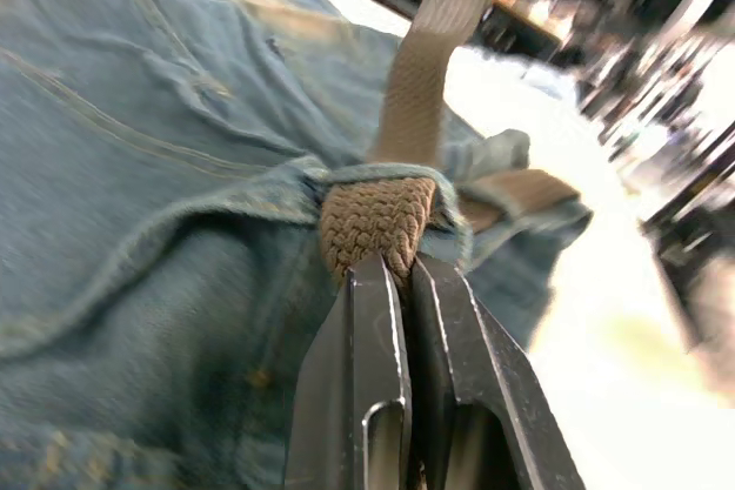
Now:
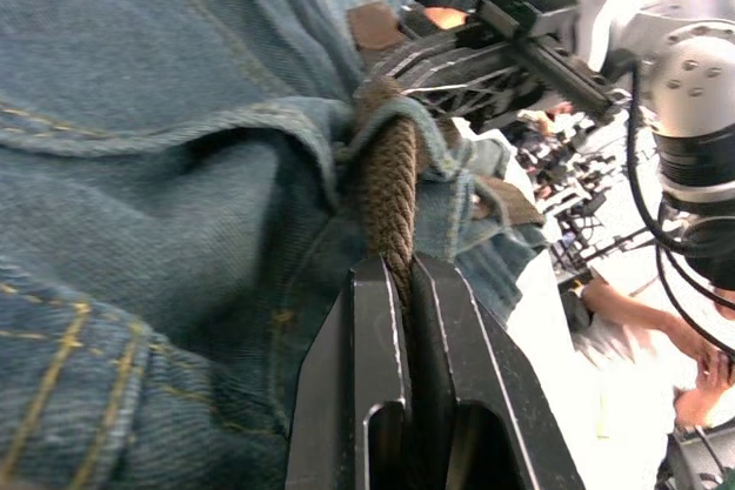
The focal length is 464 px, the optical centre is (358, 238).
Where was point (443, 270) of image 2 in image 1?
on the gripper
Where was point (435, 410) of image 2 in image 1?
on the gripper
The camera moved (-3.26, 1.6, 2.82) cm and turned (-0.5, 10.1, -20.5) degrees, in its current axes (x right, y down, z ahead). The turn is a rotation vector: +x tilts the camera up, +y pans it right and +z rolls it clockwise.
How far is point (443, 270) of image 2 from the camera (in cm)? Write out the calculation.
Match in image 1: it moves with the camera, so can't triangulate
Depth ≈ 8.2 cm
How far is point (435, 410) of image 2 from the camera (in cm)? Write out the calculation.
Match in image 1: it moves with the camera, so can't triangulate
Depth ≈ 6.3 cm
